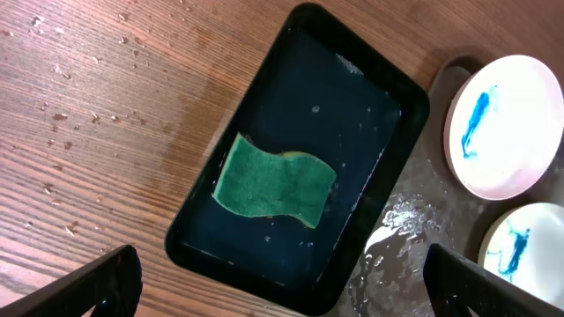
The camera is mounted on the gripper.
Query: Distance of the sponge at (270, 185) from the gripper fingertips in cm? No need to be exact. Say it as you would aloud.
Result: Eighteen centimetres.
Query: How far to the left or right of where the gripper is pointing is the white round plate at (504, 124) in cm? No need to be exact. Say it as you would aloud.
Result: Right thirty centimetres.
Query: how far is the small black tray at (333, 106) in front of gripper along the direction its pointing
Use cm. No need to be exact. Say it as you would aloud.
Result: Twenty-four centimetres.
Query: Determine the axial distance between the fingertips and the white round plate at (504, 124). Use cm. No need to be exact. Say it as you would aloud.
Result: Thirty centimetres.
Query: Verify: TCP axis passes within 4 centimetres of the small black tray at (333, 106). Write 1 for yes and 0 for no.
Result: 0
